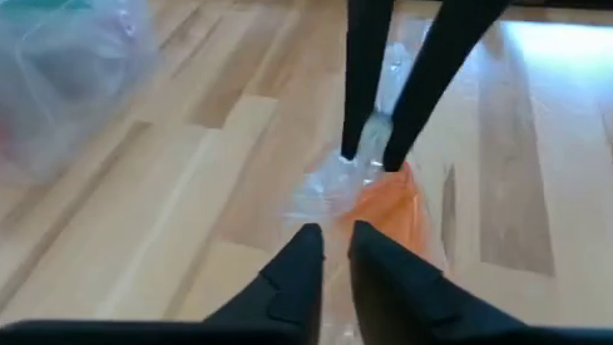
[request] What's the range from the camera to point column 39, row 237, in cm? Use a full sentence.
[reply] Point column 39, row 237 has a depth from the camera of 29.3 centimeters.
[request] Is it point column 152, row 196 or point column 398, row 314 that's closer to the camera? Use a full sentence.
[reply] Checking point column 152, row 196 against point column 398, row 314, the one with less depth is point column 398, row 314.
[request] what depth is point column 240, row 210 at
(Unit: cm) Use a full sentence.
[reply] Seen from the camera, point column 240, row 210 lies at a depth of 30.3 centimeters.
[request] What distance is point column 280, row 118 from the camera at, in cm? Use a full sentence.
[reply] Seen from the camera, point column 280, row 118 lies at a depth of 36.9 centimeters.
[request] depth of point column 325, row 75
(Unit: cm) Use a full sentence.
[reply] The distance from the camera to point column 325, row 75 is 41.0 centimeters.
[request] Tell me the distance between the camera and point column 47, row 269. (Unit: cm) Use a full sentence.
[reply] From where the picture was taken, point column 47, row 269 is about 27.5 centimeters away.
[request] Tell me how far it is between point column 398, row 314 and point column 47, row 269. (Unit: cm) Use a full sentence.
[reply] The 3D distance between point column 398, row 314 and point column 47, row 269 comes to 29.1 centimeters.
